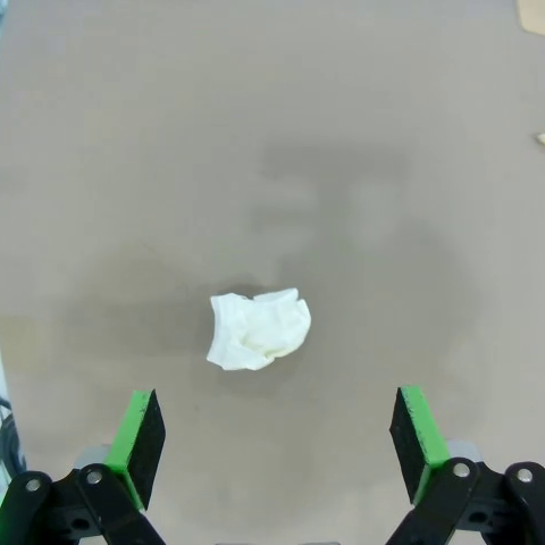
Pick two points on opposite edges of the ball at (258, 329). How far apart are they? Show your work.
Physical size ≈ 5.2 cm
Edges: (214, 333), (310, 326)
Size in pixels = √((310 - 214)² + (333 - 326)²) = 96 px
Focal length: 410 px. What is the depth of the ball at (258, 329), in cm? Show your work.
Depth = focal length × physical size / size in pixels = 410 × 5.2 / 96 = 22.2 cm
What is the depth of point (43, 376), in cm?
25.4
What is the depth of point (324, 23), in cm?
21.2
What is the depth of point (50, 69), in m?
0.22
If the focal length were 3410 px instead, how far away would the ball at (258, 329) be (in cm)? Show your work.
Depth = focal length × physical size / size in pixels = 3410 × 5.2 / 96 = 184.7 cm
